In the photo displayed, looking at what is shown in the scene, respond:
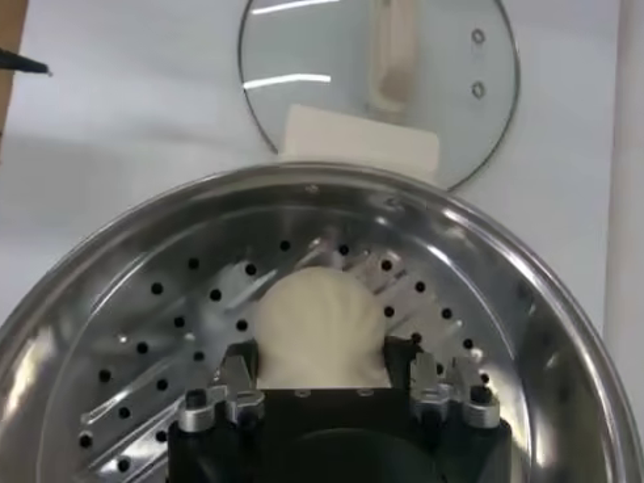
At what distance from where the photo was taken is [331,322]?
0.728 ft

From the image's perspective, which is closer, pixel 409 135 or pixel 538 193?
pixel 409 135

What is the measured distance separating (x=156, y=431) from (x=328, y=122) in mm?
188

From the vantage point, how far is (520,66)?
45.8 cm

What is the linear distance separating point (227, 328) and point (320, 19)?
331 mm

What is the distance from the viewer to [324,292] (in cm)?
22.8

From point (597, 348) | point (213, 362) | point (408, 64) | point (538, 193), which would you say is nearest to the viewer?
point (597, 348)

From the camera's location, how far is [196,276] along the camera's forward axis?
241 mm

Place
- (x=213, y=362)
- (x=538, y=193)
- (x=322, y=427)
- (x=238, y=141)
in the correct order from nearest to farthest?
(x=322, y=427) → (x=213, y=362) → (x=238, y=141) → (x=538, y=193)

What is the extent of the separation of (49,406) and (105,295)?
6.2 cm

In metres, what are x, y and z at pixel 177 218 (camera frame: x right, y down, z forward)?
(-0.074, -0.012, 0.217)

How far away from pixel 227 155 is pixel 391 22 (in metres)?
0.181

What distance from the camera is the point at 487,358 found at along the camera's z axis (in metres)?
0.254

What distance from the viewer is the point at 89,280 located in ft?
0.696

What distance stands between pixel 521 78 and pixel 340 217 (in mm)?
327

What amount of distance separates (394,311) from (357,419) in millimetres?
116

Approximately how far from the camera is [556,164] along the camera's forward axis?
1.492 feet

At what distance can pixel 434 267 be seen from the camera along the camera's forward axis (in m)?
0.254

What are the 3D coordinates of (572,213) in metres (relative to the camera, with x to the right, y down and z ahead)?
(0.256, -0.029, 0.452)

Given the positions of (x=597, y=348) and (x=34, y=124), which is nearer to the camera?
(x=597, y=348)

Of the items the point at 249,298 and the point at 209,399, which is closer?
the point at 209,399

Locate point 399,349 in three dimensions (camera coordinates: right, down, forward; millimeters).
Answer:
(38, 53, 213)

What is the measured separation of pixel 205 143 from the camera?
1.323 feet
